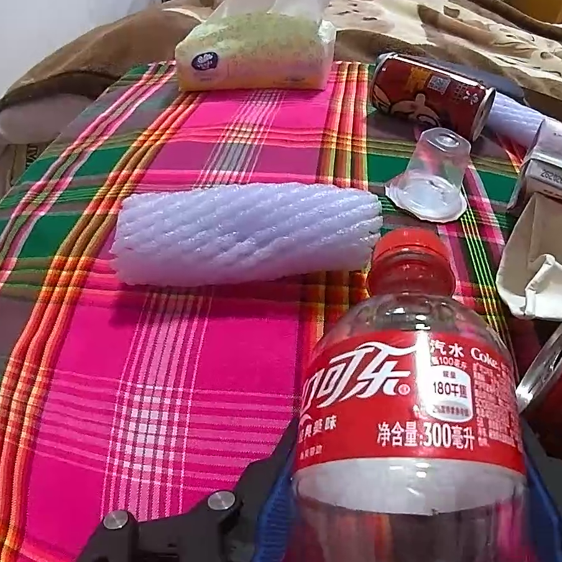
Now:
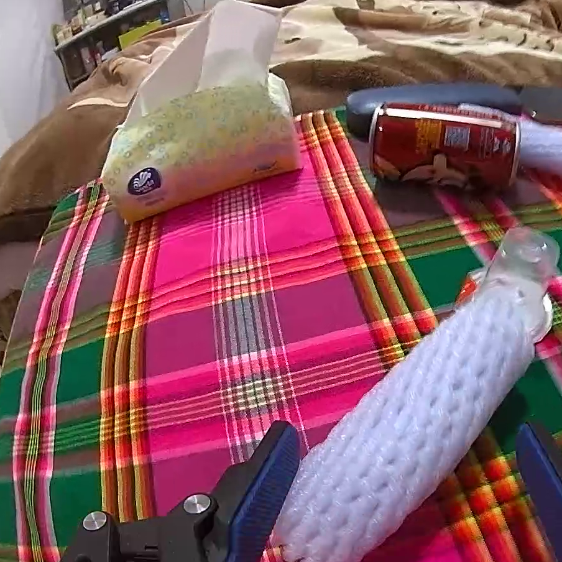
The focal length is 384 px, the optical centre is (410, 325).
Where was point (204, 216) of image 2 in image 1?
[238, 98]
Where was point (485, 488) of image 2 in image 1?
[344, 288]
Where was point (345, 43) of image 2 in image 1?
[412, 32]
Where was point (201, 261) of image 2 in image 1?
[223, 119]
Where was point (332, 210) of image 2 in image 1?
[331, 116]
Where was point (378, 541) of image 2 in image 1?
[239, 266]
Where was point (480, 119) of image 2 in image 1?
[465, 79]
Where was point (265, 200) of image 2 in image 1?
[286, 100]
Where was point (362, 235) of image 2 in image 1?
[343, 133]
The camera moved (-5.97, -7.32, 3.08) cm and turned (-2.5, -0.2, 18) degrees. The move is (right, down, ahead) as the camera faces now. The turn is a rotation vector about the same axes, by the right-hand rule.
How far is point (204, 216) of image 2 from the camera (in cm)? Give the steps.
Match in image 1: (238, 98)
Lens distortion: too large to triangulate
Depth by eye: about 21.0 cm
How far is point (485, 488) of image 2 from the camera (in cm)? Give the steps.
Match in image 1: (344, 288)
Lens distortion: too large to triangulate
Depth by eye: about 13.1 cm
